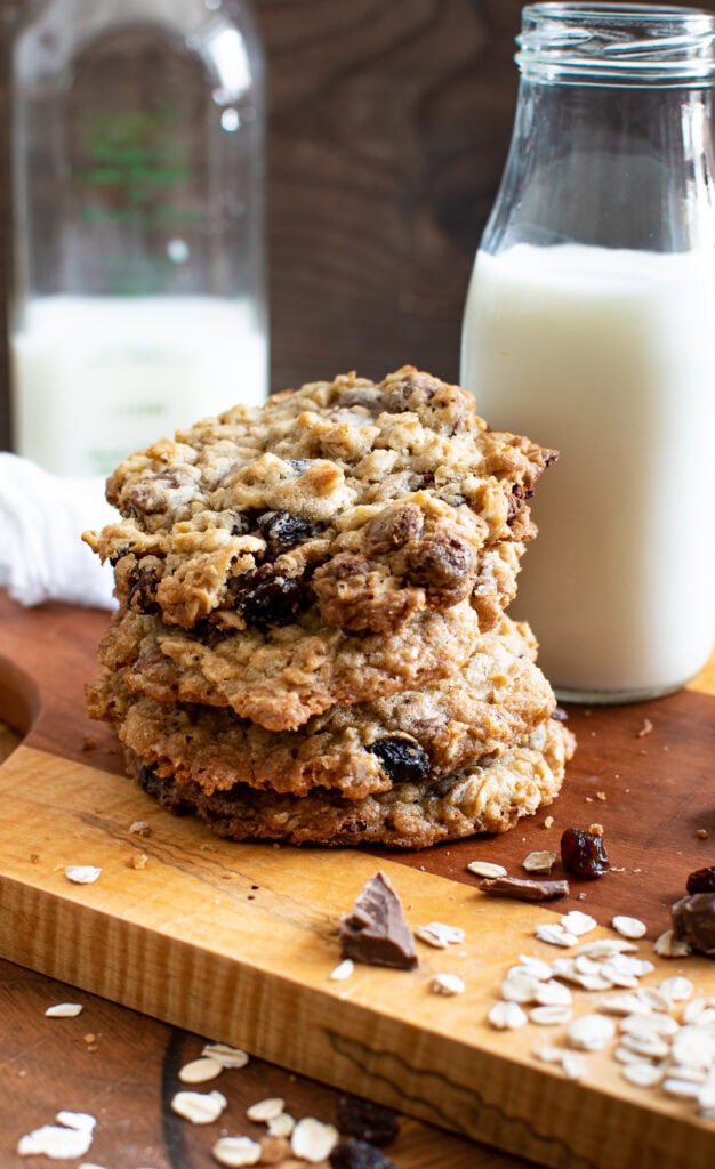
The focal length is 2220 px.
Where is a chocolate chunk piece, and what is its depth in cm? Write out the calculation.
Position in the image: (378, 928)
Opposite edges: (368, 881), (388, 966)
Apparent size = √((388 - 368)² + (966 - 881)²) = 87 px
Real size ≈ 1.5 cm
Distance from the camera = focal length · real size / apparent size = 2220 · 1.5 / 87 = 38.3 cm
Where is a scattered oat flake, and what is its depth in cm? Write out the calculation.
Position in the image: (55, 1142)
Opposite edges: (17, 1145), (91, 1141)
Apparent size = √((91 - 17)² + (1145 - 1141)²) = 74 px
Real size ≈ 1.2 cm
Distance from the camera = focal length · real size / apparent size = 2220 · 1.2 / 74 = 36.0 cm
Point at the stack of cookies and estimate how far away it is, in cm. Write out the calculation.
Position in the image: (331, 619)
Opposite edges: (260, 408), (406, 846)
Apparent size = √((406 - 260)² + (846 - 408)²) = 462 px
Real size ≈ 8.5 cm
Distance from the camera = focal length · real size / apparent size = 2220 · 8.5 / 462 = 40.8 cm
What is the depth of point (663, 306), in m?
0.456
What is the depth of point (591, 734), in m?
0.469
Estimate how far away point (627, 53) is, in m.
0.448
